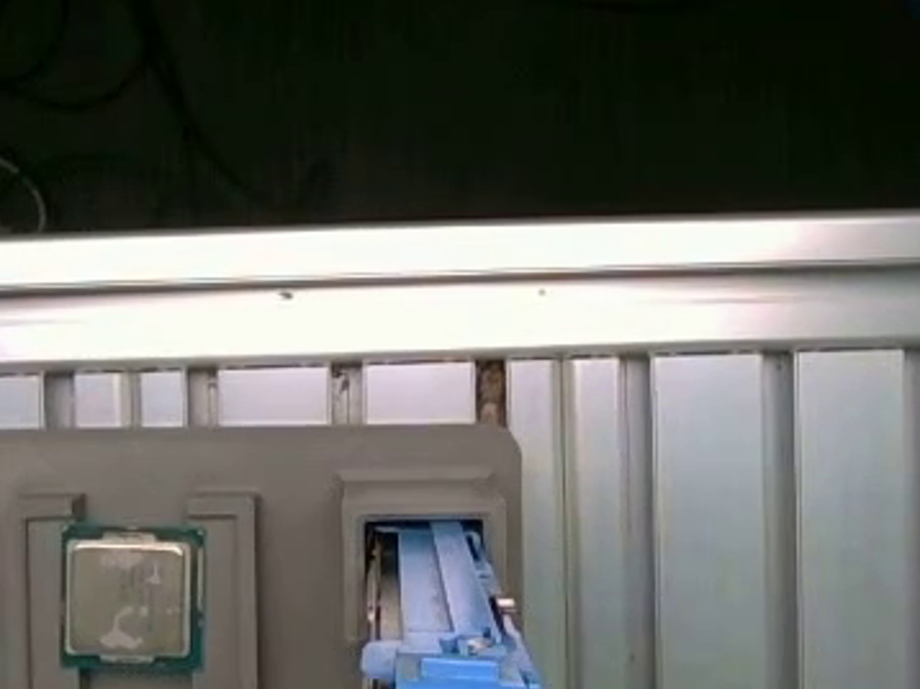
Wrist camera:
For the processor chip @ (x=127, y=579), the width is 3cm.
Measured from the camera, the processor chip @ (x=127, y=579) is 26cm away.
